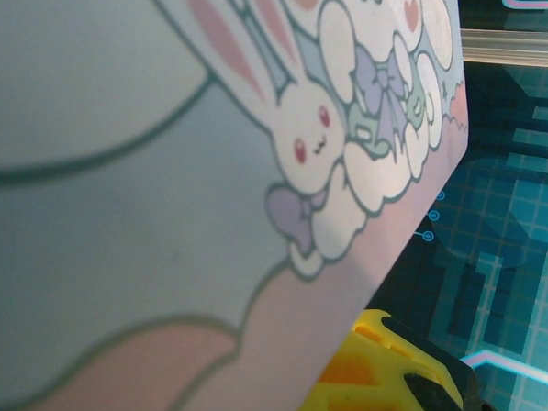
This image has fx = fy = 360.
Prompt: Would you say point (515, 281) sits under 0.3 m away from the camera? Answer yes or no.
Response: No.

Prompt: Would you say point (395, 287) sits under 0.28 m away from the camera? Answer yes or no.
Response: No.

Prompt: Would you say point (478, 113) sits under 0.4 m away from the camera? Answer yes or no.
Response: No.

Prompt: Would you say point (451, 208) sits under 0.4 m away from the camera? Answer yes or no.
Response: No.

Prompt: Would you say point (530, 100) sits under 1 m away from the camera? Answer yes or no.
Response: Yes.

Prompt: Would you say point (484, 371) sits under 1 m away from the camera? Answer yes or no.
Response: Yes.

